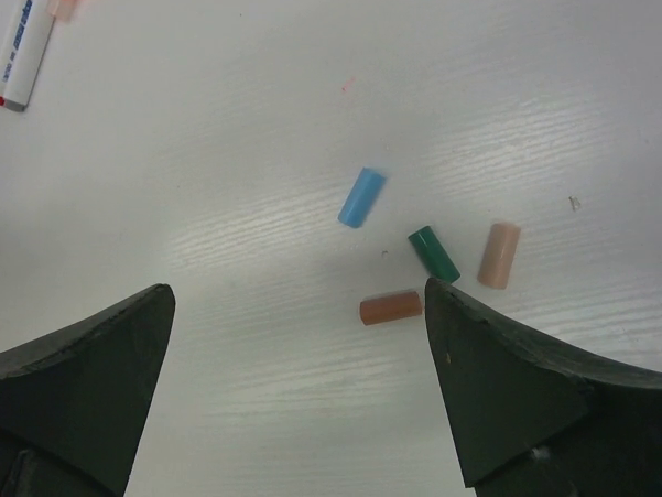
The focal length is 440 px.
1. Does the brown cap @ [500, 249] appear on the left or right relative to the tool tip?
Right, I think.
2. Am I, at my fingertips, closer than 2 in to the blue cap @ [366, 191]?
Nope
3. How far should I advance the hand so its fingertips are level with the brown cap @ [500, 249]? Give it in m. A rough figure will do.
0.05 m in the pointing direction.
